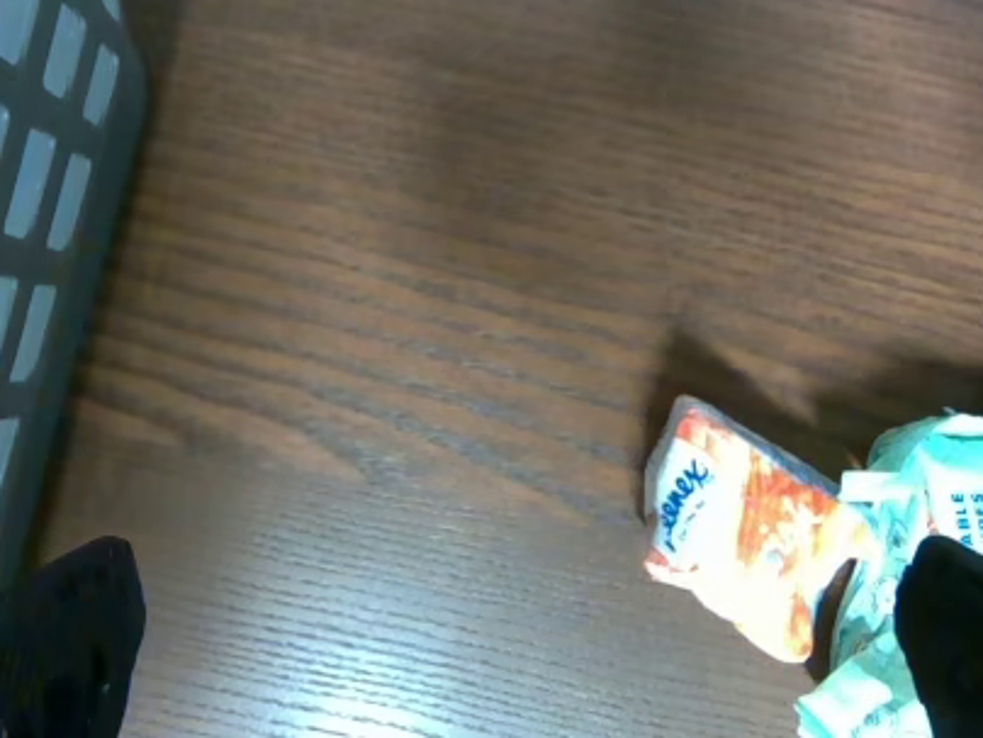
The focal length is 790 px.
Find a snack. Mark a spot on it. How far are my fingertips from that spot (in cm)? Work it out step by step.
Where the fingertips would meet: pixel (510, 581), depth ~ 9.5 cm
Snack: pixel (757, 534), depth ~ 21.6 cm
Ahead = object depth - fingertip depth = 21.6 - 9.5 = 12.1 cm
Right of the fingertips ~ 6.7 cm
Down from the fingertips ~ 3.0 cm
Distance = sqrt(ahead**2 + right**2 + down**2) = sqrt(12.1**2 + 6.7**2 + 3.0**2) = 14.2 cm
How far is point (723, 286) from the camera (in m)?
0.26
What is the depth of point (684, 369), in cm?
26.1
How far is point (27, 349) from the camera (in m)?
0.21
